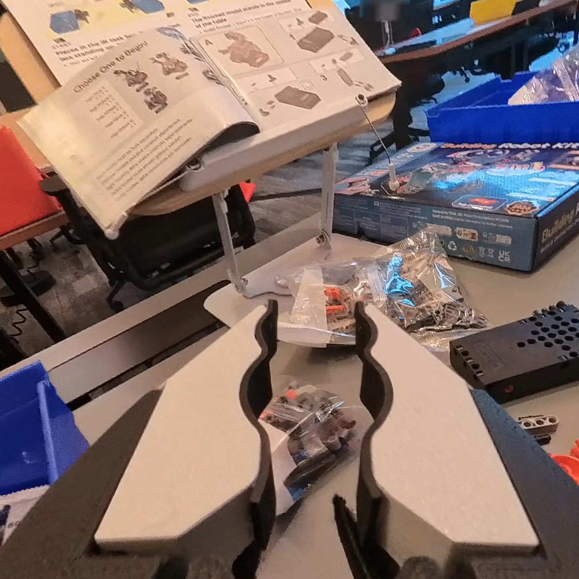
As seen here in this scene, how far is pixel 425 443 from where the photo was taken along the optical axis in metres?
0.074

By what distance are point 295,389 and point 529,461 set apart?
269mm

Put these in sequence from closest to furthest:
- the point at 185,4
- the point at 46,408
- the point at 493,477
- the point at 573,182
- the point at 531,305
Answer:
1. the point at 493,477
2. the point at 46,408
3. the point at 531,305
4. the point at 573,182
5. the point at 185,4

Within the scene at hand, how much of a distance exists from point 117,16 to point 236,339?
17.33 inches

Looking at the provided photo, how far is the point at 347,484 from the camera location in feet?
0.834

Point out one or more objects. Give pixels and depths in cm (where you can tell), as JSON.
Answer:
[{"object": "stand", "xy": [276, 170]}, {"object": "dark blue kit box", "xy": [488, 193], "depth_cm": 45.2}]

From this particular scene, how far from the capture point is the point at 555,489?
0.206ft

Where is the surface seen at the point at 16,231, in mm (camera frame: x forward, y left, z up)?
(1448, 887, 164)

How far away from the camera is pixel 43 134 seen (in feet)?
1.247

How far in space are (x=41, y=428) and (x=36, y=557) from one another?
0.308 metres

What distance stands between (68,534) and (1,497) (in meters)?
0.320

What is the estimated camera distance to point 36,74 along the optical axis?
400mm

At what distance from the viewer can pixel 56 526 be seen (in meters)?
0.063

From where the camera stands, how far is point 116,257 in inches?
52.17

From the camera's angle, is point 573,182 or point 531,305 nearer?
point 531,305

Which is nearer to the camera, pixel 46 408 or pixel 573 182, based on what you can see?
pixel 46 408

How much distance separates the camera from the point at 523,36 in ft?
8.243

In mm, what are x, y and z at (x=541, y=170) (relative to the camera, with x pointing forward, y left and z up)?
(466, -290, 128)
